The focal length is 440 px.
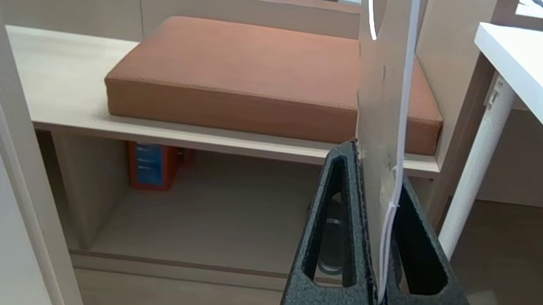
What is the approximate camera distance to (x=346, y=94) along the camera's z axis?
0.90 metres

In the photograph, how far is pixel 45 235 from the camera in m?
0.69

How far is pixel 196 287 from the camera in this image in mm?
1083

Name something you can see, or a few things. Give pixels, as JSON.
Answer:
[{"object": "sign", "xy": [387, 71]}]

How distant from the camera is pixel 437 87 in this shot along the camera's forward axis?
3.042 ft

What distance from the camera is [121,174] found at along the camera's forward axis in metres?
1.25

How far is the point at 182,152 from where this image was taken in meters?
1.38

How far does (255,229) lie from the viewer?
1.18 metres

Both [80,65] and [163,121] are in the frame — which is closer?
[163,121]

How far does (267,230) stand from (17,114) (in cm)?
71.0

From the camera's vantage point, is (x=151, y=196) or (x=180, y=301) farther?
(x=151, y=196)

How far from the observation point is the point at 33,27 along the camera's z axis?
4.324ft

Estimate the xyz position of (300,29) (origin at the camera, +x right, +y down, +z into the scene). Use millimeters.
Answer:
(82, -339, 1222)

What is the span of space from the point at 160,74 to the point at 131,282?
0.52 meters

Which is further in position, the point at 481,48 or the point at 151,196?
the point at 151,196

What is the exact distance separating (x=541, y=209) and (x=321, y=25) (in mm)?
994

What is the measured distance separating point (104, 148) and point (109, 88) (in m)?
0.30

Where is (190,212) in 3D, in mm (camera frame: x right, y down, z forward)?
(-222, 169, 1219)
